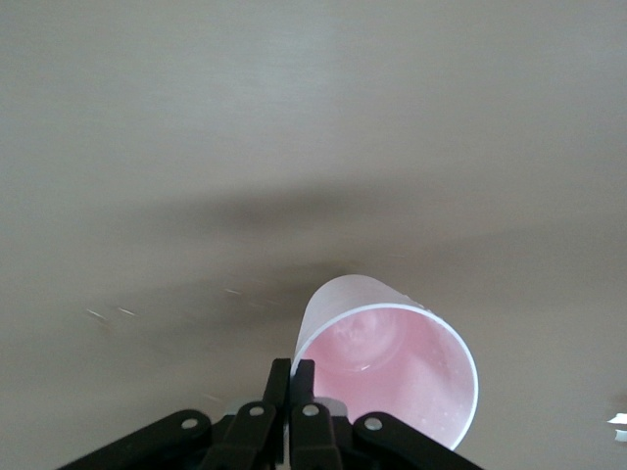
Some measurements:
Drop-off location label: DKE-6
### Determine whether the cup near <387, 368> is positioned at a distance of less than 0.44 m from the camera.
Yes

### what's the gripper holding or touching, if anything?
the rim of a pink-lined cup

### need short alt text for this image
Wrist-camera view of a black gripper at a pink-lined cup.

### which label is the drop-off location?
DKE-6

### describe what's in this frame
A black two-fingered gripper is at the rim of a tilted cup with a pink inside, against a plain grayish surface with a few scuffs and shadows.

